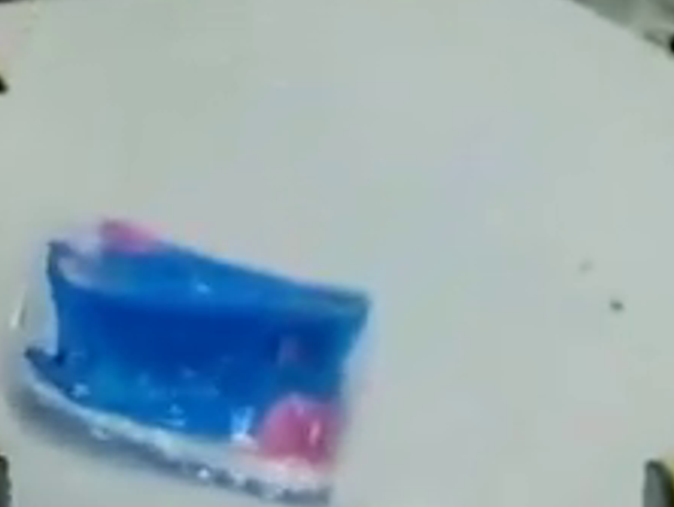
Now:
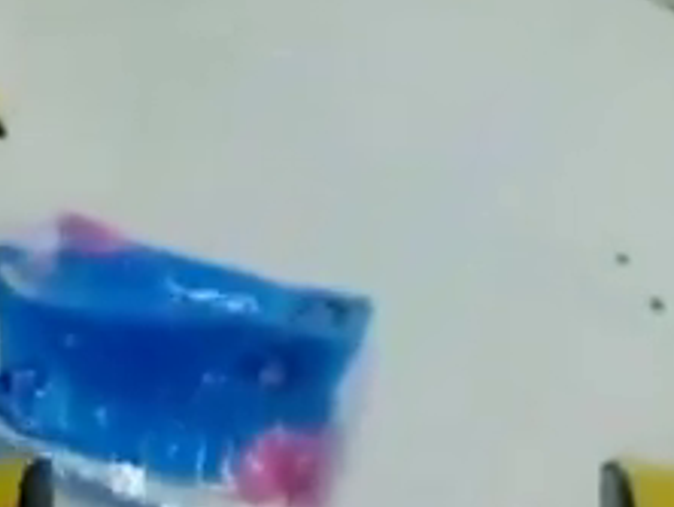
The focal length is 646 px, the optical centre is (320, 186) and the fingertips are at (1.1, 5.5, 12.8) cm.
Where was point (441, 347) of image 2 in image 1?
[430, 338]
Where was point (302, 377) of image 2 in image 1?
[313, 357]
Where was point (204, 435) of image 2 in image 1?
[230, 404]
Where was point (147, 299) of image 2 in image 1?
[180, 289]
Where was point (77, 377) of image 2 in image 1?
[123, 356]
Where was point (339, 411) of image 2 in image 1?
[345, 385]
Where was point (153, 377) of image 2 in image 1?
[187, 356]
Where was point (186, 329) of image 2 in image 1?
[214, 315]
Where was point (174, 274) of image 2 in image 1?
[200, 270]
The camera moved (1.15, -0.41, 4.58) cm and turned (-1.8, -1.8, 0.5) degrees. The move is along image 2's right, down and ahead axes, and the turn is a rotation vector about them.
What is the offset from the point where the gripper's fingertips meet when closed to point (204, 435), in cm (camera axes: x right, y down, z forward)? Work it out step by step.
In image 1: (230, 404)
Lens distortion: too large to triangulate
Depth ≈ 19.7 cm
Right of the camera ≈ -3.7 cm
Down from the camera ≈ 8.1 cm
Offset = (right, down, depth) − fingertips = (-3.7, 8.1, 19.7) − (1.1, 5.5, 12.8) = (-4.8, 2.6, 6.9) cm
Between the fingers? no
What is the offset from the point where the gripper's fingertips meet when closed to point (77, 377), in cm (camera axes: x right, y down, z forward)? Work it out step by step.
In image 1: (123, 356)
Lens distortion: too large to triangulate
Depth ≈ 19.7 cm
Right of the camera ≈ -8.1 cm
Down from the camera ≈ 6.4 cm
Offset = (right, down, depth) − fingertips = (-8.1, 6.4, 19.7) − (1.1, 5.5, 12.8) = (-9.2, 0.9, 6.9) cm
Between the fingers? no
